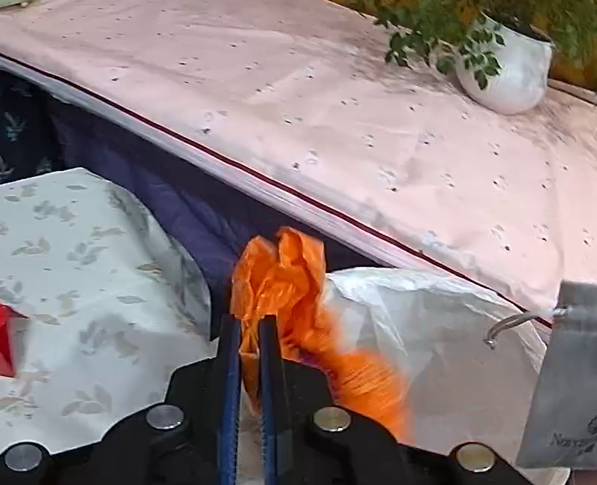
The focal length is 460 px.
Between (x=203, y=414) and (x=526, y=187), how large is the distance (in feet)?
1.728

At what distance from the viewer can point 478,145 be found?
1.843 feet

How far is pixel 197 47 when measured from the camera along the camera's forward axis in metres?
0.631

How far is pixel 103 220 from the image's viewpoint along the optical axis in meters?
0.383

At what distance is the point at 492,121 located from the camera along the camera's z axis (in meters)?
0.638

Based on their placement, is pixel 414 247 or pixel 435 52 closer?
pixel 414 247

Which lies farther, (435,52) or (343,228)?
(435,52)

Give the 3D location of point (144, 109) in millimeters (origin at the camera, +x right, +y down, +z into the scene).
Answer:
(-165, -143, 462)

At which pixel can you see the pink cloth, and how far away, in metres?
(323, 111), 0.540 metres

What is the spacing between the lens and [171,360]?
0.297 m

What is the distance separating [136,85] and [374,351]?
1.255 ft

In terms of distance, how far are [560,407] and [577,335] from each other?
0.033 m

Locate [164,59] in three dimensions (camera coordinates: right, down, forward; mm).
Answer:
(-180, -250, 577)

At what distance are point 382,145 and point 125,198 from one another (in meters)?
0.292

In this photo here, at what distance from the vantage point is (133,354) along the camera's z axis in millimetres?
293

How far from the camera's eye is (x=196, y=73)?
1.840ft

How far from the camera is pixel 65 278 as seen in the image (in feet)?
1.071

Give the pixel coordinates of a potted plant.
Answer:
(503, 73)

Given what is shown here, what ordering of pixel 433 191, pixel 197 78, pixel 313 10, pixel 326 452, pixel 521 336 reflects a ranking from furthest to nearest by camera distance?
pixel 313 10, pixel 197 78, pixel 433 191, pixel 521 336, pixel 326 452
